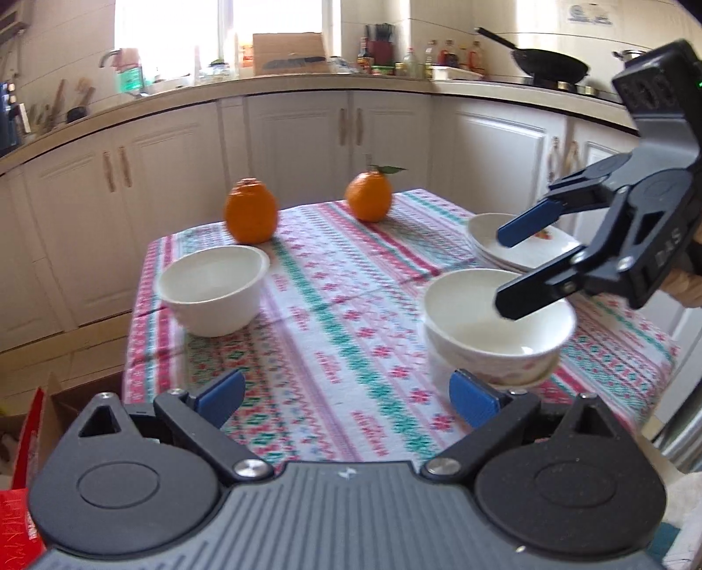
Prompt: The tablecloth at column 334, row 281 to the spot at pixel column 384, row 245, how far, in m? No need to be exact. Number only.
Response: 0.11

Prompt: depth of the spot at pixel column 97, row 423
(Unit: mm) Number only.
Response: 67

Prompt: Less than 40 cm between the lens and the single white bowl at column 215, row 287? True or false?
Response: True

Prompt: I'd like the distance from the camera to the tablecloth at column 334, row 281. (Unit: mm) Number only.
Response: 373

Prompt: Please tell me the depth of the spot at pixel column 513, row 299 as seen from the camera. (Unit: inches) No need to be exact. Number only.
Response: 6

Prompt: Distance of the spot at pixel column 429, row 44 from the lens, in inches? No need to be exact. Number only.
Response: 47

